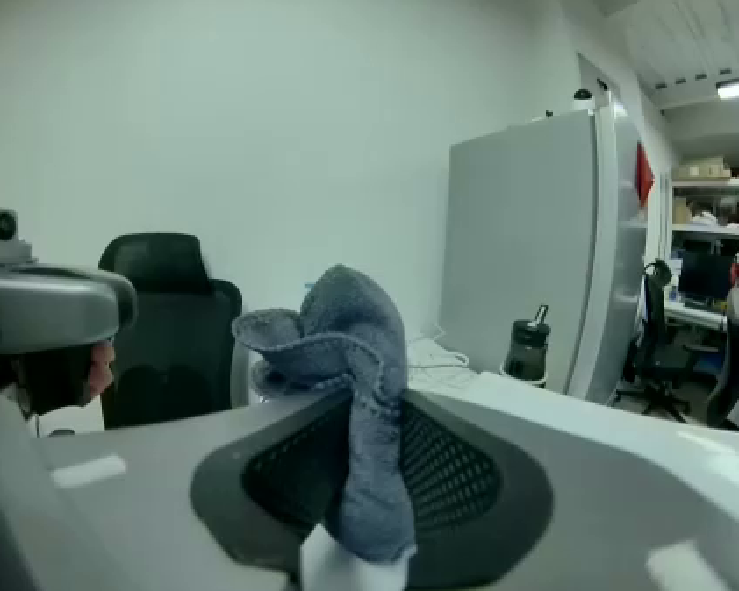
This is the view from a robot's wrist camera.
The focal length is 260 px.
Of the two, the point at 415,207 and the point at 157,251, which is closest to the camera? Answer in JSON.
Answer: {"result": "point at 157,251"}
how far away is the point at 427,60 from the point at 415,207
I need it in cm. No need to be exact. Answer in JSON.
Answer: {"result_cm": 64}
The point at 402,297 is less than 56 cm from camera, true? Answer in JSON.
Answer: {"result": false}
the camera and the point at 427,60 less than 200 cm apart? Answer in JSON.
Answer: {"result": true}
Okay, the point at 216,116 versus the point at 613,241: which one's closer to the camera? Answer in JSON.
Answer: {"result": "point at 613,241"}
